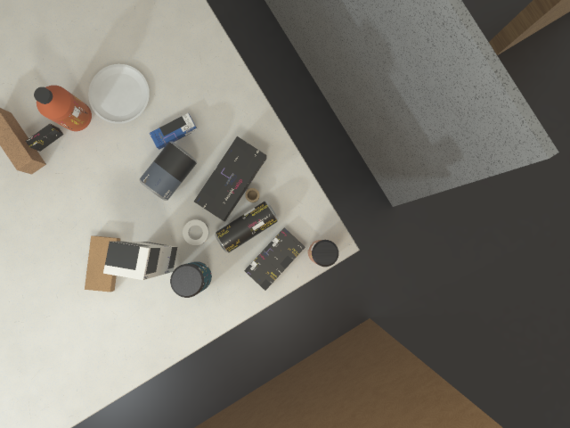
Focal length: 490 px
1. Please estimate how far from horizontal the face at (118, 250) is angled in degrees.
approximately 0 degrees
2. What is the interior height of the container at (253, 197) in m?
approximately 0.021 metres
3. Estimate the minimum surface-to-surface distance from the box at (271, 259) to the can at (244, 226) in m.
approximately 0.019 metres
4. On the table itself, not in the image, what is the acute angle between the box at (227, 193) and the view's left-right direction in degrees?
approximately 57 degrees
